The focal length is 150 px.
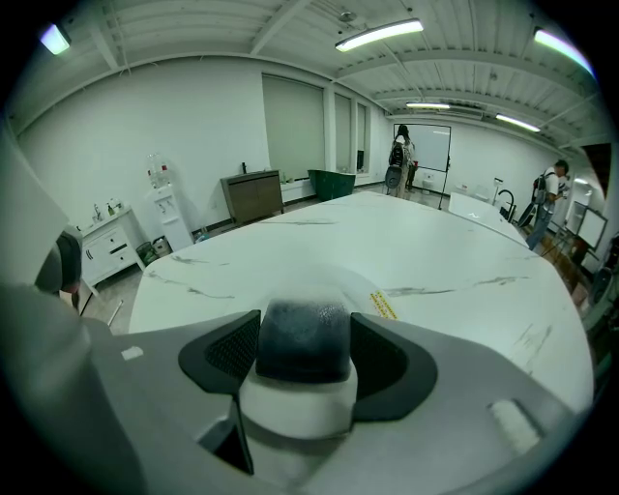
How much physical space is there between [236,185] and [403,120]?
15846mm

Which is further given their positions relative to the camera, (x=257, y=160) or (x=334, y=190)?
(x=334, y=190)

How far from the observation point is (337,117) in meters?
8.82

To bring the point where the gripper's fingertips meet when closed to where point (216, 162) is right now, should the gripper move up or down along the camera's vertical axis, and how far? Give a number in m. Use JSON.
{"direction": "up", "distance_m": 3.770}

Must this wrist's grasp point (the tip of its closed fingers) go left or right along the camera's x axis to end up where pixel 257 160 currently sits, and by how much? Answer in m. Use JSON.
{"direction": "left", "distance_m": 2.637}

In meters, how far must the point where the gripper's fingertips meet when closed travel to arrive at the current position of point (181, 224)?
6.82

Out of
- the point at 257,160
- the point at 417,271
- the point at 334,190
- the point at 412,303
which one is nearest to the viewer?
the point at 412,303

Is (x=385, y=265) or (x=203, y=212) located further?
(x=203, y=212)

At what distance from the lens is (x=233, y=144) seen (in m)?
5.51

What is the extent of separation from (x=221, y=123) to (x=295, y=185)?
5.02m

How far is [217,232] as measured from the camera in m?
6.05

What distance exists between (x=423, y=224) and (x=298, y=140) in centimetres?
896.9

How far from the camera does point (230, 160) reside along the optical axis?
5.75m

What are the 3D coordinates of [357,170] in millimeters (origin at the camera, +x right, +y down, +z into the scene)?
(4303, -6931, 12348)

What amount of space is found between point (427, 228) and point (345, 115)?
42.644 ft

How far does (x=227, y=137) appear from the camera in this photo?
17.128ft

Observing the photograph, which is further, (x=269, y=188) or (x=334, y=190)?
(x=334, y=190)

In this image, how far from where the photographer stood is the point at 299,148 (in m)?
7.94

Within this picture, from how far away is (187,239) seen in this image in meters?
4.94

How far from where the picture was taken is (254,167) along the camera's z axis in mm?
6622

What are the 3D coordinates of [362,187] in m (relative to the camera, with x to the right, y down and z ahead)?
(4.712, -5.377, 12.507)

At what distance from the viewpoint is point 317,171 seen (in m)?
8.12

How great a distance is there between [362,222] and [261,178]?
5654mm

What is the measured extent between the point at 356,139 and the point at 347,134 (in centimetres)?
83.1

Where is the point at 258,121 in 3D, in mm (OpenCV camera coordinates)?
(-2507, -6041, 5660)

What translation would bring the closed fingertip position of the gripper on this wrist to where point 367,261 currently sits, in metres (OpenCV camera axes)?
(0.370, 0.047, 0.801)

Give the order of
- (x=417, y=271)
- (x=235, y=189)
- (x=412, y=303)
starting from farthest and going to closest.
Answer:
1. (x=235, y=189)
2. (x=417, y=271)
3. (x=412, y=303)
